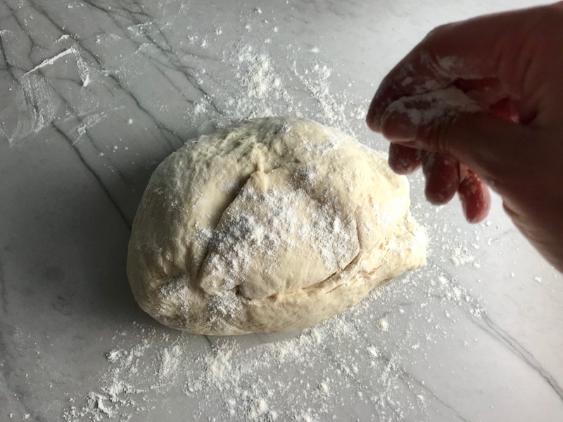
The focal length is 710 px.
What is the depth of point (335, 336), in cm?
53.6
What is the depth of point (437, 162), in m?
0.43
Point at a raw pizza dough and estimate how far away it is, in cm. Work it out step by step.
Position in the image: (268, 229)
Endpoints: (129, 257), (407, 202)
Size in pixels = √((407 − 129)² + (257 − 202)²) = 283 px
Actual size ≈ 19.0 cm
Depth = focal length × actual size ÷ size in pixels = 710 × 19.0 ÷ 283 = 47.7 cm
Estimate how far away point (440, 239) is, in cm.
57.6
